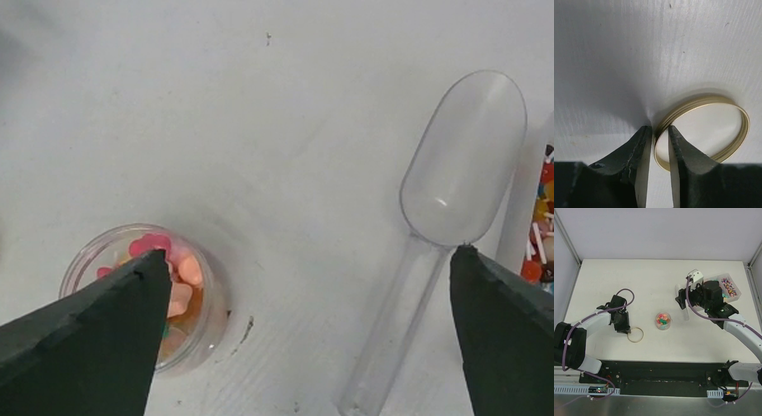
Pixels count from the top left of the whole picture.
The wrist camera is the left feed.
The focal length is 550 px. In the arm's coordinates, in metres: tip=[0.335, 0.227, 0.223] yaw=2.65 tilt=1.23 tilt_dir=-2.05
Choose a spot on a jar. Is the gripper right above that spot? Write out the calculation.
Jar: at (204, 298)
Spot straight below the gripper: (323, 336)
Offset right in the image: about -0.067 m
Offset up in the image: about 0.017 m
Image right, in the arm's axes = (cos(yaw), sin(yaw)) = (cos(2.65), sin(2.65)) = (-0.882, 0.472)
Image up, in the arm's axes = (-sin(yaw), cos(yaw)) = (-0.472, -0.882)
Move = offset right * image right + offset up * image up = -0.067 * (-0.882, 0.472) + 0.017 * (-0.472, -0.882) = (0.051, -0.047) m
Goal = tip + move = (0.335, 0.227) + (0.051, -0.047) = (0.386, 0.180) m
Length of the move = sqrt(0.051^2 + (-0.047)^2) = 0.069 m
Lined up (within 0.02 m)? 0.069 >= 0.02, so no
